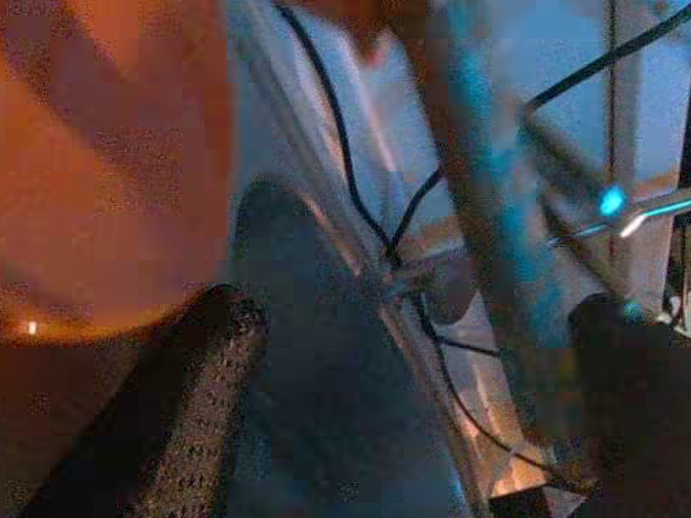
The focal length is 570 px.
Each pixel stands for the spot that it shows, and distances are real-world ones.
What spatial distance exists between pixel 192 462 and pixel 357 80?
0.31 meters

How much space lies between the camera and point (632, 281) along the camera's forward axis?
0.52m

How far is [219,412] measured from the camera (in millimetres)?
76

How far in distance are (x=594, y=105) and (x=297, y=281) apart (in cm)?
22.9

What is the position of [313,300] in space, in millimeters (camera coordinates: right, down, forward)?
(-21, 28, 360)

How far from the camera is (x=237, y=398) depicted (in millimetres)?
81

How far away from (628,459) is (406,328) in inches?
13.99

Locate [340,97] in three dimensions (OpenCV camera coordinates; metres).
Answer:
(-0.003, -0.099, 0.351)

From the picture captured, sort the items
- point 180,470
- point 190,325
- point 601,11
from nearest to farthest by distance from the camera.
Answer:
point 180,470
point 190,325
point 601,11

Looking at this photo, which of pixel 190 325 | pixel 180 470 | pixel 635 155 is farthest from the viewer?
pixel 635 155

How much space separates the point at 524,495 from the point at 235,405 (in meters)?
0.58

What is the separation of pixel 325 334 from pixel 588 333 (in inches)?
12.29

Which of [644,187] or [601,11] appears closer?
[601,11]

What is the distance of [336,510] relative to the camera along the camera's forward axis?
51.7 cm

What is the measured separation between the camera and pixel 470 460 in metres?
0.55

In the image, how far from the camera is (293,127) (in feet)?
0.91

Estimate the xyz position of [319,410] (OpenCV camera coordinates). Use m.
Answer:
(-0.022, 0.128, 0.464)

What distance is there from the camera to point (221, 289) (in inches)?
4.01

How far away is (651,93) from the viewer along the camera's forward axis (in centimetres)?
35.5

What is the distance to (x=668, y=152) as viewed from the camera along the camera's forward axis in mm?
396

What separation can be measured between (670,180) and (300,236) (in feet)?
0.97

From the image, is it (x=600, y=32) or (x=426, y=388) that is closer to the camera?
(x=600, y=32)

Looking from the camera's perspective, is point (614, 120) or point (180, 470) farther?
point (614, 120)
